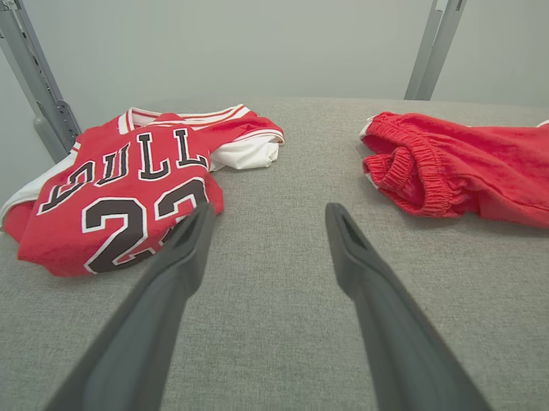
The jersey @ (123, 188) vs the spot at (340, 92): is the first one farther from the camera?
No.
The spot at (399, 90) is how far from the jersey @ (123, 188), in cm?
Just about 76 cm.
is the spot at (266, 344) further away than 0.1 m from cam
Yes.
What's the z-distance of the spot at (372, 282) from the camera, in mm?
Around 75 mm.
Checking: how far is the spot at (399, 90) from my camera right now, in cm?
The depth is 74 cm.
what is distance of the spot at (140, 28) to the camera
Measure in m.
Roughly 0.65 m.
